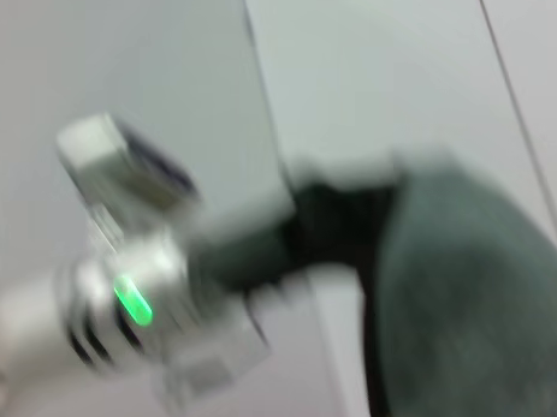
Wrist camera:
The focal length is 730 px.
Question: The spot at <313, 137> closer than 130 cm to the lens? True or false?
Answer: True.

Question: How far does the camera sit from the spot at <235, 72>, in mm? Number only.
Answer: 929

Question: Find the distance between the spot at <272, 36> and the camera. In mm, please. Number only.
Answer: 901

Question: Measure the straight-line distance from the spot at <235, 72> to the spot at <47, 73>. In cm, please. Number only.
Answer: 23.9

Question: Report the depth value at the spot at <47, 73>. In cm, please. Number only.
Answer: 80.6

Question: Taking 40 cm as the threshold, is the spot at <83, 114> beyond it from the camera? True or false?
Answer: True.

